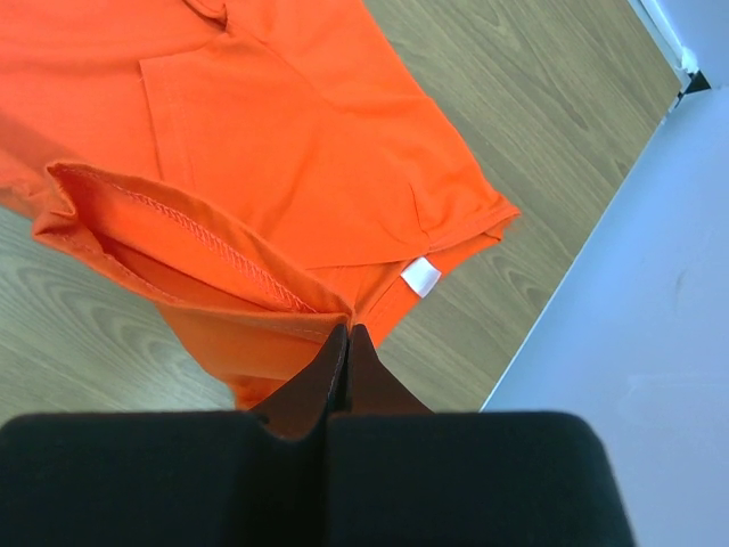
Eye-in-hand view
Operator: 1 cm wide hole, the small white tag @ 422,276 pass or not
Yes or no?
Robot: No
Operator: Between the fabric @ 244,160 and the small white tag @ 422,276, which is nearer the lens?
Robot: The fabric
